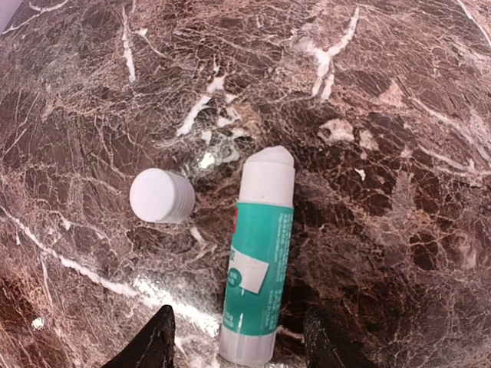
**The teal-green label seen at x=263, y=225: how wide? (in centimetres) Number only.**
2

